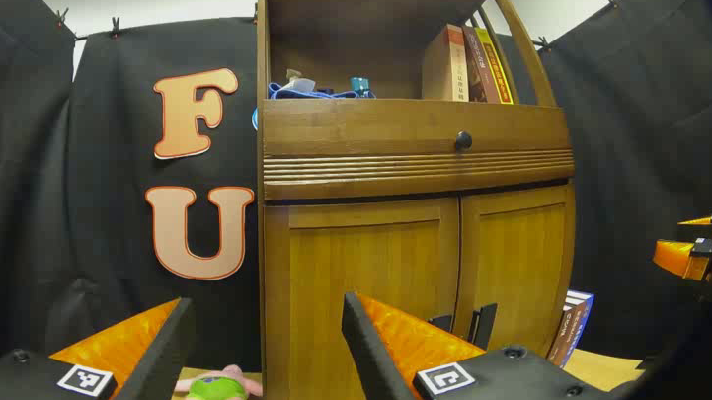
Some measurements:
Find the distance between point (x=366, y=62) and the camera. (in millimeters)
825

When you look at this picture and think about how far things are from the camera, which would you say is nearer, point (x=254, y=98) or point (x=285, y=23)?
point (x=285, y=23)

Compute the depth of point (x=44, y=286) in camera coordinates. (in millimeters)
501

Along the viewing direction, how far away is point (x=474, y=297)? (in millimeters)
451

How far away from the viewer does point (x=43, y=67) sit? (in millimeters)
505

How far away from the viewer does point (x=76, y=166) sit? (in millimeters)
666

